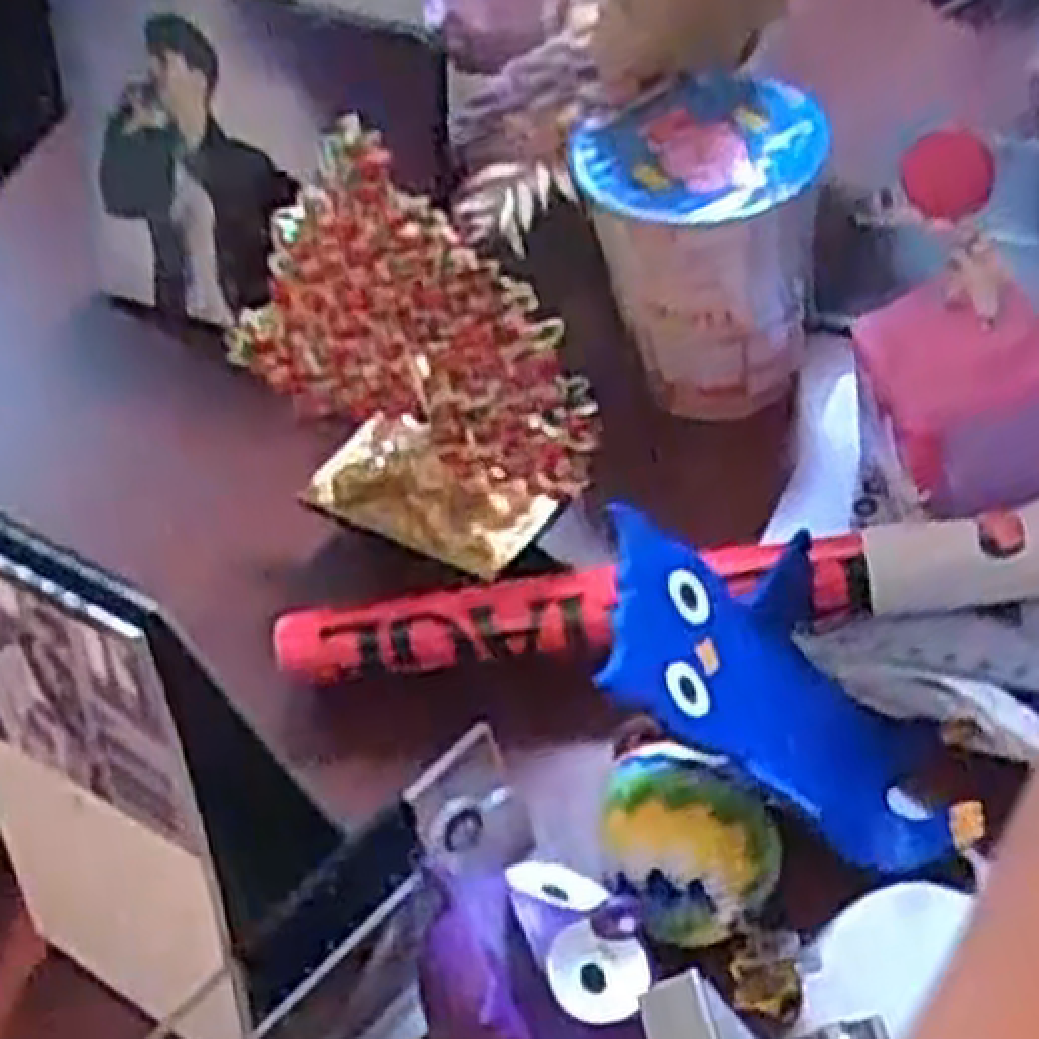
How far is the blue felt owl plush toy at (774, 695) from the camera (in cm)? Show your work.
Endpoints: (611, 505), (946, 869)
Physical span ≈ 15.8 cm
Span in the image = sqrt((946 - 611)^2 + (869 - 505)^2) = 495 px
Focal length ≈ 1570 px
Depth = focal length * physical span / span in the image = 1570 * 15.8 / 495 = 50.1 cm
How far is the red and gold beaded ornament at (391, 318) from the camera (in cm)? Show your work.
Endpoints: (277, 213), (563, 505)
Physical span ≈ 14.5 cm
Span in the image = sqrt((563 - 277)^2 + (505 - 213)^2) = 409 px
Depth = focal length * physical span / span in the image = 1570 * 14.5 / 409 = 55.7 cm
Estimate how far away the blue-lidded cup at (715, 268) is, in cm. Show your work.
Endpoints: (700, 80), (700, 423)
Physical span ≈ 14.1 cm
Span in the image = 423 - 80 = 343 px
Depth = focal length * physical span / span in the image = 1570 * 14.1 / 343 = 64.5 cm
